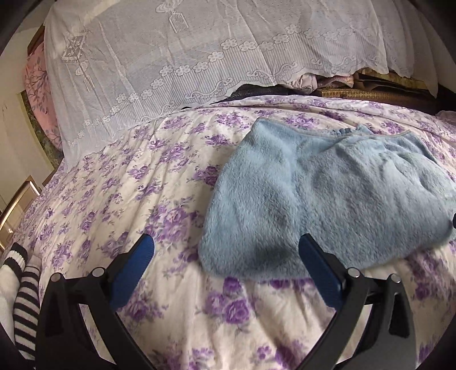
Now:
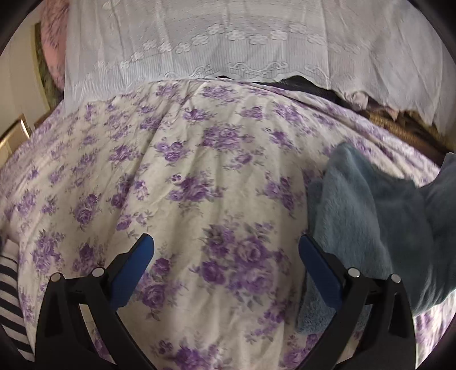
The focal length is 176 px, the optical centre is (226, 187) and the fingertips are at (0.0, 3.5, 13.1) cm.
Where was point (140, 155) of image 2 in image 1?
[119, 180]
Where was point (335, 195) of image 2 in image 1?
[236, 160]
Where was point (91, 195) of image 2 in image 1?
[91, 212]
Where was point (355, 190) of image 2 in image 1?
[261, 151]
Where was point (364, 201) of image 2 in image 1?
[271, 157]
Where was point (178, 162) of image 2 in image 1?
[143, 177]
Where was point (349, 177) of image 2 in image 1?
[255, 143]
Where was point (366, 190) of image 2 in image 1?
[275, 148]
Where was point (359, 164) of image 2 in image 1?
[275, 131]
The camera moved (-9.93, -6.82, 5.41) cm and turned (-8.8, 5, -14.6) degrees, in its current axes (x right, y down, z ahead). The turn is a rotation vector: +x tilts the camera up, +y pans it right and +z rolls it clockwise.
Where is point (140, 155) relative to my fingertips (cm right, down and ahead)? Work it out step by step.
Same point in image 1: (119, 180)
Lens distortion: too large to triangulate
Estimated depth ≈ 22.2 cm
Right of the camera ≈ -12.0 cm
Down from the camera ≈ -4.4 cm
From the fingertips = (right, down, depth) - fingertips = (-12.0, -4.4, 22.2) - (0.0, 3.5, 13.1) = (-12.0, -7.9, 9.1) cm
Between the fingers? no
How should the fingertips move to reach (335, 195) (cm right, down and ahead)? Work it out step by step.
Same point in image 1: (236, 160)
Lens distortion: too large to triangulate
Estimated depth ≈ 14.3 cm
Right of the camera ≈ 10.4 cm
Down from the camera ≈ 0.8 cm
From the fingertips = (right, down, depth) - fingertips = (10.4, 0.8, 14.3) - (0.0, 3.5, 13.1) = (10.4, -2.7, 1.2) cm
Between the fingers? no
